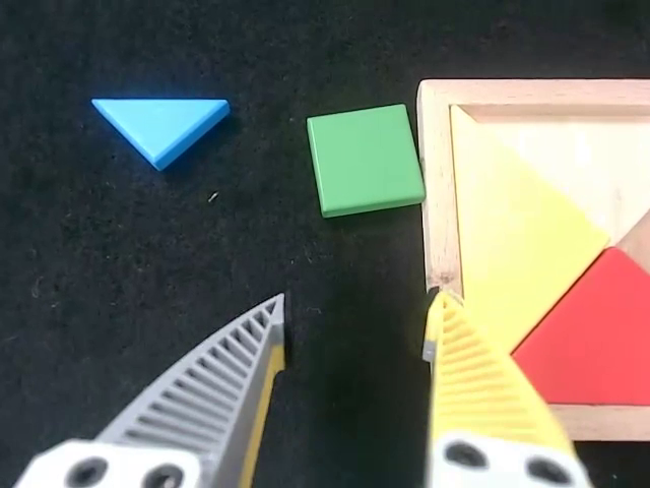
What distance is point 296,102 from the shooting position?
170 mm

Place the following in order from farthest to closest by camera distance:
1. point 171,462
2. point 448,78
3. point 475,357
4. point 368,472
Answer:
point 448,78
point 368,472
point 475,357
point 171,462

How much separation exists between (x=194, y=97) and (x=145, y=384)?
0.101 meters

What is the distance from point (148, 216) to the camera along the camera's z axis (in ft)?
0.523

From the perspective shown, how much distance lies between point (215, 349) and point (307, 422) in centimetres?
5.5

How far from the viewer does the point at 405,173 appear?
154 millimetres

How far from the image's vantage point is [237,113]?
169 mm

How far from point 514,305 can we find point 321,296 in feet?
0.196

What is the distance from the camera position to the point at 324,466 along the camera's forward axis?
0.141 metres

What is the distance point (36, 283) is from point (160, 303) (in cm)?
4.2

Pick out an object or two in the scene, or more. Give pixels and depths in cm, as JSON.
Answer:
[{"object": "yellow triangle", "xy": [519, 254], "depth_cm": 14.5}, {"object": "light blue triangle", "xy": [160, 121], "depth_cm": 16.0}, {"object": "red triangle", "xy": [600, 325], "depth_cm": 14.5}]

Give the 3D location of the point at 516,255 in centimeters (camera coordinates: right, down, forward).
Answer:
(6.3, 0.6, 14.4)

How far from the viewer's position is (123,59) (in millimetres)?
174

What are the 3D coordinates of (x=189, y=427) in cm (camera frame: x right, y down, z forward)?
(-2.2, 3.3, 8.2)

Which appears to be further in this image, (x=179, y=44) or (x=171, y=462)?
(x=179, y=44)

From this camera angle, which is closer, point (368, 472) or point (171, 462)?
point (171, 462)

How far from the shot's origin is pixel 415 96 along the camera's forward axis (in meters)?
0.171

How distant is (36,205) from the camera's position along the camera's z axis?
0.160 meters
